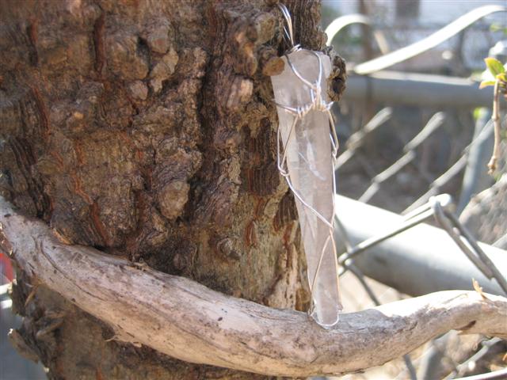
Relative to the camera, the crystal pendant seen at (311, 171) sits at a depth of 9.8 in.
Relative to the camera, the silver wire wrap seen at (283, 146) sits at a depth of 9.8 in.
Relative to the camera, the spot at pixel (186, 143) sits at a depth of 9.5 in.
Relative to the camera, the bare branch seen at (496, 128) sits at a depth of 12.7 in.
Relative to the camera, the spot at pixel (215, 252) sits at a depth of 10.0 in.
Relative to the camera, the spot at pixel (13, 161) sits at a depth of 10.1 in.
